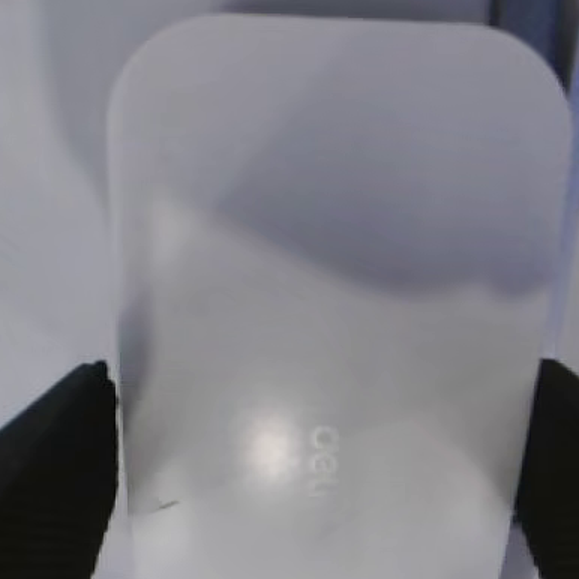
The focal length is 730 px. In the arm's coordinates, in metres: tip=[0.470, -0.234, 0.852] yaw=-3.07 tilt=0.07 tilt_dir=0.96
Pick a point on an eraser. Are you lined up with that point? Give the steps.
Eraser: pixel (332, 311)
Spot straight below the gripper: (311, 407)
Error right in the image ≈ 0.003 m
Error up in the image ≈ 0.022 m
Image right, in the arm's axes = (cos(yaw), sin(yaw)) = (cos(-3.07), sin(-3.07)) = (-0.997, -0.072)
Image up, in the arm's axes = (-sin(yaw), cos(yaw)) = (0.072, -0.997)
Move = error right × image right + error up × image up = 0.003 × (-0.997, -0.072) + 0.022 × (0.072, -0.997) = (-0.001, -0.022) m
Target = tip + move = (0.470, -0.234) + (-0.001, -0.022) = (0.469, -0.256) m
Length of the move = √((-0.001)² + (-0.022)²) = 0.022 m
Lined up (within 0.02 m)? 0.022 ≥ 0.02, so no
